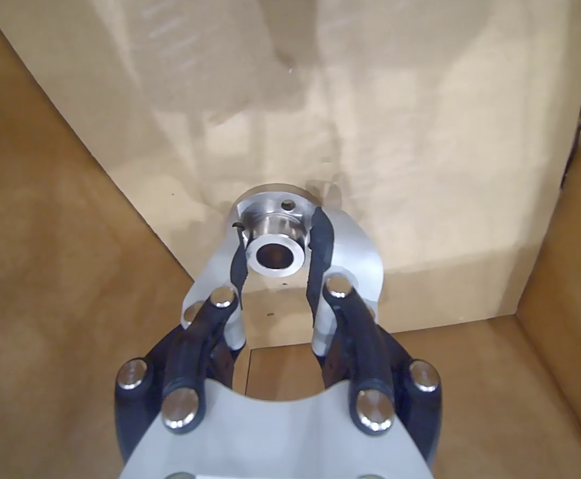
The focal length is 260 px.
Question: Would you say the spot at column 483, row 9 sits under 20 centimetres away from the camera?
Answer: yes

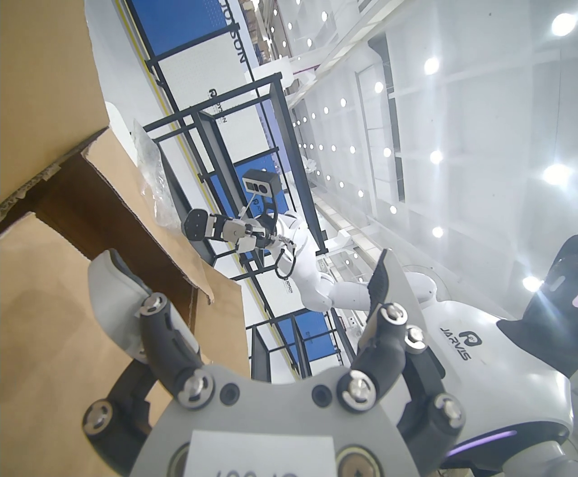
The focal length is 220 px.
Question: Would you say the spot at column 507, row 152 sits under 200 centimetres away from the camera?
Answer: no

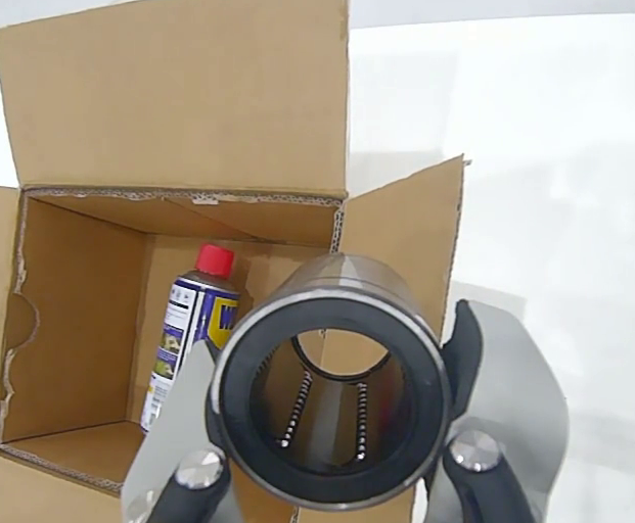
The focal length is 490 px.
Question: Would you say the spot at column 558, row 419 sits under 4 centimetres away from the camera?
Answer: no

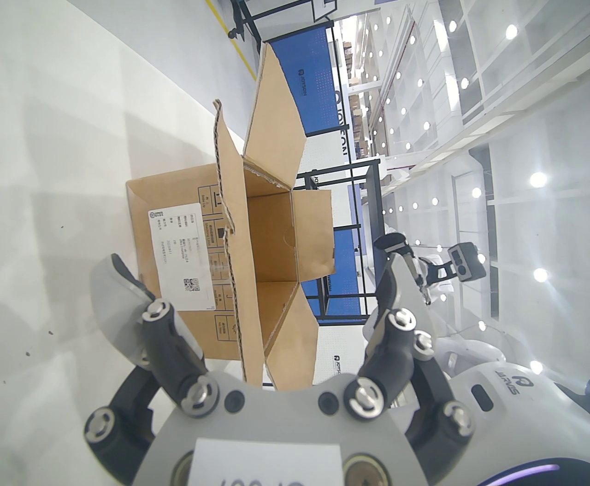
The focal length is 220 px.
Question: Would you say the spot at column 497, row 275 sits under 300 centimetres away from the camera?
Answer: no

